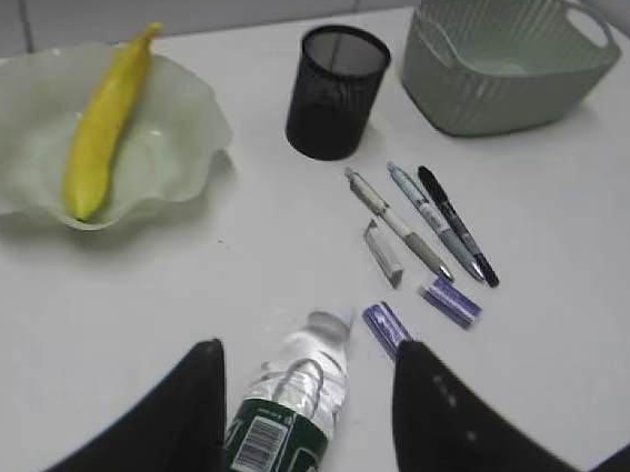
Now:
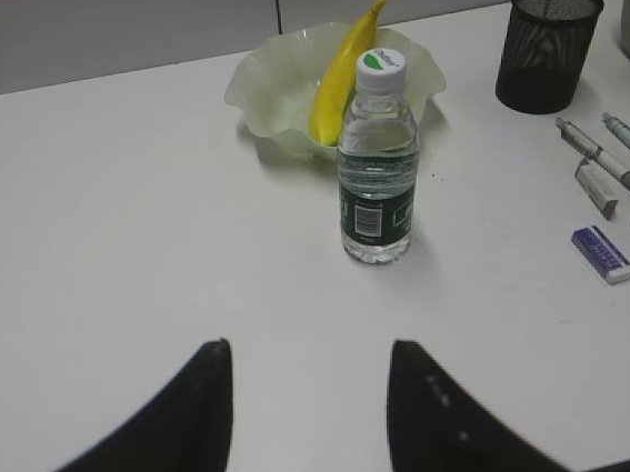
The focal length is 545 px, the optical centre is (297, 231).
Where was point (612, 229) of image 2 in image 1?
[398, 299]
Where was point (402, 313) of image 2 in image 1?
hidden
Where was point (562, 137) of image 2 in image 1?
[351, 188]
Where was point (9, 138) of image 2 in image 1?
out of view
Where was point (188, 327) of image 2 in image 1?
out of view
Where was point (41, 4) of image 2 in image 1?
out of view
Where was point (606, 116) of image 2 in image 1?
[390, 164]
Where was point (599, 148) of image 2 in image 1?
[385, 204]
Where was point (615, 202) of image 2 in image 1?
[401, 272]
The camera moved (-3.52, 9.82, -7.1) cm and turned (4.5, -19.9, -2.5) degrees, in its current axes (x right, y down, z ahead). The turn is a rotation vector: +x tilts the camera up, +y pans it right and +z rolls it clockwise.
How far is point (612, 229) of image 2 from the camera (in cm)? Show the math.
Match in image 1: (398, 299)
Lens distortion: small
Corrected for the turn = (398, 299) rotated by (-4.5, 19.9, 2.5) degrees = (615, 366)
Parallax in y = 366 - 229 = 137 px
Pixels from centre = 366 - 231 = 135 px
Depth = (focal length · move down - pixels from centre · move ahead) / parallax = (545 · 9.82 - 135 · (-7.1)) / 137 = (5351.9 - (-958.5)) / 137 = 6310.4 / 137 = 46.1 cm
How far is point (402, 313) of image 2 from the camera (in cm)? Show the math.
Match in image 1: hidden, so can't triangulate
Depth ≈ 41.7 cm
